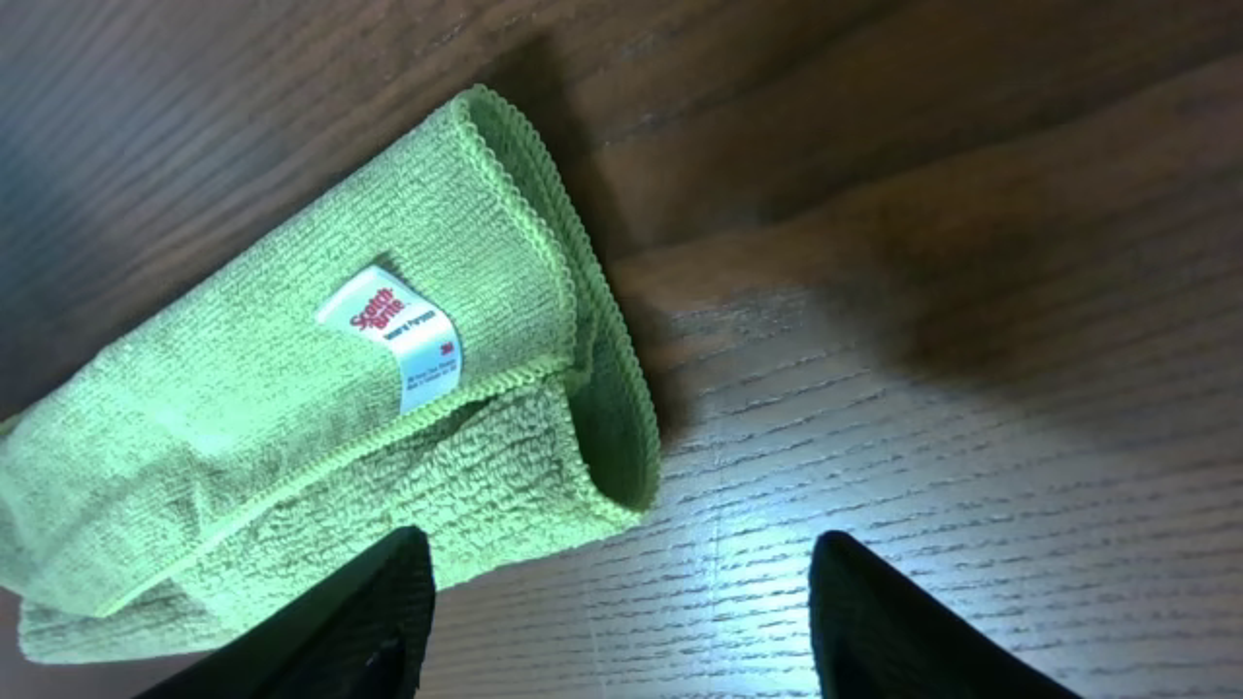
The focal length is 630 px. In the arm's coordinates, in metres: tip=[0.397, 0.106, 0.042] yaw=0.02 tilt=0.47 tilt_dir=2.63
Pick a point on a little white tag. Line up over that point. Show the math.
Little white tag: pixel (377, 309)
Going straight down, the gripper lands at: (708, 463)
Gap right in the picture ≈ -0.069 m
Gap up in the picture ≈ 0.033 m
Picture right, in the arm's axes = (cos(yaw), sin(yaw)) = (cos(0.02), sin(0.02)) = (1.000, 0.020)
Picture up, in the arm's axes = (-sin(yaw), cos(yaw)) = (-0.020, 1.000)
Move = gap right × picture right + gap up × picture up = -0.069 × (1.000, 0.020) + 0.033 × (-0.020, 1.000) = (-0.070, 0.032) m
Goal = tip + move = (0.397, 0.106) + (-0.070, 0.032) = (0.327, 0.138) m
Distance to move = √((-0.070)² + 0.032²) = 0.077 m
Lined up to begin with (within 0.02 m)? 0.077 ≥ 0.02, so no
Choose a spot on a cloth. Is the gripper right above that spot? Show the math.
Cloth: pixel (218, 465)
Going straight down, the gripper lands at: (708, 463)
Gap right in the picture ≈ -0.143 m
Gap up in the picture ≈ -0.018 m
Picture right, in the arm's axes = (cos(yaw), sin(yaw)) = (cos(0.02), sin(0.02)) = (1.000, 0.020)
Picture up, in the arm's axes = (-sin(yaw), cos(yaw)) = (-0.020, 1.000)
Move = gap right × picture right + gap up × picture up = -0.143 × (1.000, 0.020) + (-0.018) × (-0.020, 1.000) = (-0.143, -0.021) m
Goal = tip + move = (0.397, 0.106) + (-0.143, -0.021) = (0.254, 0.085) m
Distance to move = √((-0.143)² + (-0.021)²) = 0.145 m
Lined up (within 0.02 m)? 0.145 ≥ 0.02, so no
